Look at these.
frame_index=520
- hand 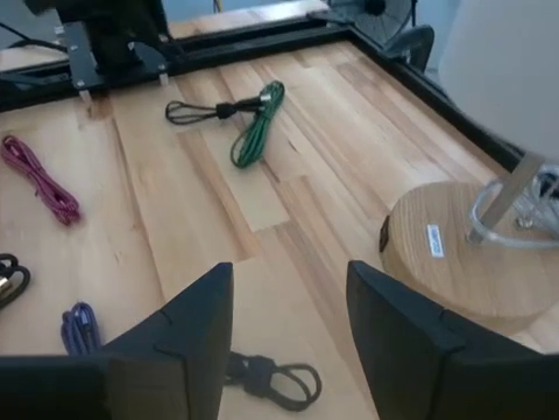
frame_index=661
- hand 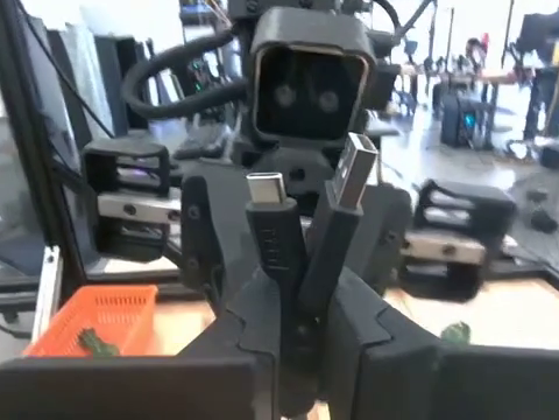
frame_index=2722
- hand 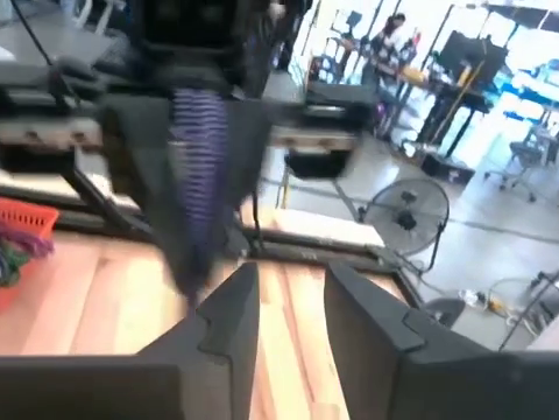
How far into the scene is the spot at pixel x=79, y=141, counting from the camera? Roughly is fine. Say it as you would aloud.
Seventeen centimetres.
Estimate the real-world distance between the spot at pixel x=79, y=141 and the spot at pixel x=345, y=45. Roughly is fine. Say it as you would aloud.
Four hundred eighty-five centimetres.
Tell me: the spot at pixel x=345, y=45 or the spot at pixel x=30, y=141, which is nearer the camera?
The spot at pixel x=30, y=141.
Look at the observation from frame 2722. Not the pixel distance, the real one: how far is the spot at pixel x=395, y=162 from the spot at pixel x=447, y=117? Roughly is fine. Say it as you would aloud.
Seventy-five centimetres.
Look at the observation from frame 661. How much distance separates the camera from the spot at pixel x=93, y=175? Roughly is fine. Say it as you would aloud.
Sixteen centimetres.
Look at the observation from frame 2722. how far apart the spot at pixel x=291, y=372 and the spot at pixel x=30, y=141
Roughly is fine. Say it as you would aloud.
Forty-one centimetres.
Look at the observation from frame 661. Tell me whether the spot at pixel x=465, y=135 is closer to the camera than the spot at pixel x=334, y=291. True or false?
False.
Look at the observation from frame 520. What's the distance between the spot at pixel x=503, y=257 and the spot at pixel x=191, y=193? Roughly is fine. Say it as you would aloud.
Twenty-nine centimetres.
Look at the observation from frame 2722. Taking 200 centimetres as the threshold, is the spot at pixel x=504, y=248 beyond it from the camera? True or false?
True.
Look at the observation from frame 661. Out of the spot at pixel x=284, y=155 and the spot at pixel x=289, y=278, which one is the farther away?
The spot at pixel x=284, y=155.
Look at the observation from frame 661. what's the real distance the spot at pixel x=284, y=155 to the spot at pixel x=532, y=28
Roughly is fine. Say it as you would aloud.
Four hundred seventy-nine centimetres.
